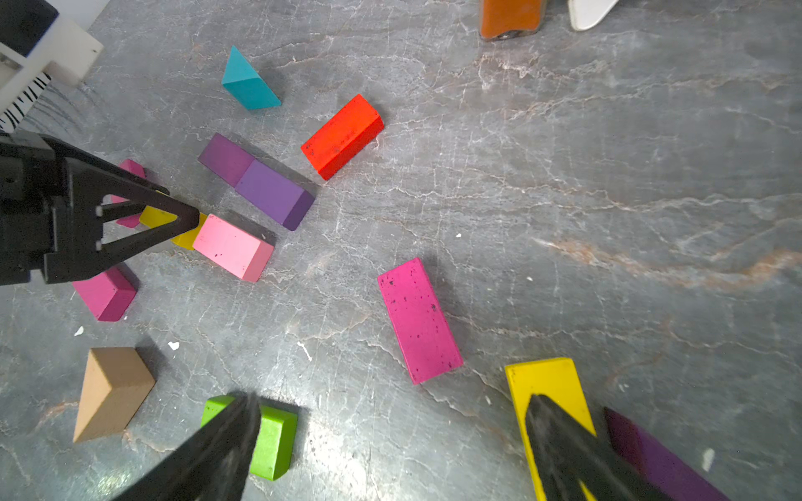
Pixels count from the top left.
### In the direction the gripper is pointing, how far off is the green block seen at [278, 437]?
Approx. 0.037 m.

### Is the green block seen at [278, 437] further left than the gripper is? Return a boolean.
True

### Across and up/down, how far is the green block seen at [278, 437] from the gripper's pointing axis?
Left by 0.067 m, then down by 0.075 m.

